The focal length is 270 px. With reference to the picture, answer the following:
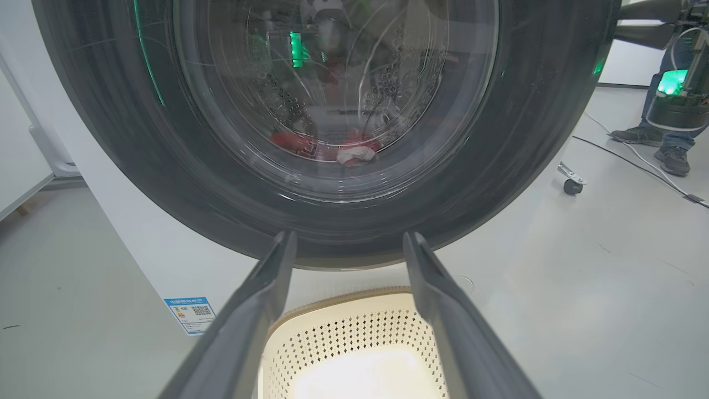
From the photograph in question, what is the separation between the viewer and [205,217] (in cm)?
27.9

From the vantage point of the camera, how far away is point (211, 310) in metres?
0.409

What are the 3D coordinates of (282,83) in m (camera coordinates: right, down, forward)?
(-0.083, -0.127, 0.307)

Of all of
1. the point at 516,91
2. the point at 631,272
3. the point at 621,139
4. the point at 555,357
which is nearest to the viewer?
the point at 516,91

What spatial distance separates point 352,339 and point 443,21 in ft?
1.447

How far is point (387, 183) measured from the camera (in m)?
0.328

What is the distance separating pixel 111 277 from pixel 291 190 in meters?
0.564

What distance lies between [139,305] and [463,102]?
2.221ft

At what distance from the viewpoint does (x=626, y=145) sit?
1.276 m

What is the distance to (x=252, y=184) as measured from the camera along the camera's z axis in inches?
11.53

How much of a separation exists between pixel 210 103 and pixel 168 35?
2.55 inches

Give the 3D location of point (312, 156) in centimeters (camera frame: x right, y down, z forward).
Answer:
(-5.8, -5.3, 37.2)

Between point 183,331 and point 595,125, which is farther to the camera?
point 595,125

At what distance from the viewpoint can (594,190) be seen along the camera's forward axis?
0.927 m

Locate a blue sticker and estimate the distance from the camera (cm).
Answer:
(191, 315), 41.4 cm

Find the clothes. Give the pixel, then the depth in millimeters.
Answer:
(293, 141), 355 millimeters

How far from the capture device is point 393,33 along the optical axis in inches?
10.97

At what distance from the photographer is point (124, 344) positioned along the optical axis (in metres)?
0.461

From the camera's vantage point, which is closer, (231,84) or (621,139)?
(231,84)
